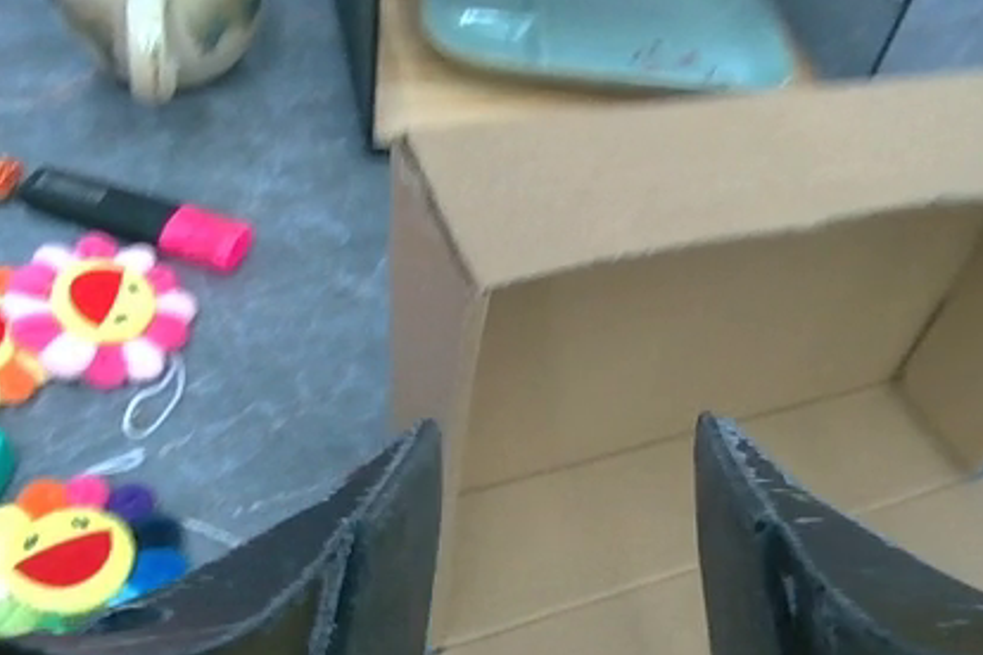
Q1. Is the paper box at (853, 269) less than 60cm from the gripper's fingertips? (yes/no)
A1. Yes

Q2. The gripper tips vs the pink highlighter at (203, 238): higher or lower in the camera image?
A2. Lower

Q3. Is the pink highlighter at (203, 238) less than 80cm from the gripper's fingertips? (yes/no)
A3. Yes

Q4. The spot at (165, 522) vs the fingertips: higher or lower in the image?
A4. Lower

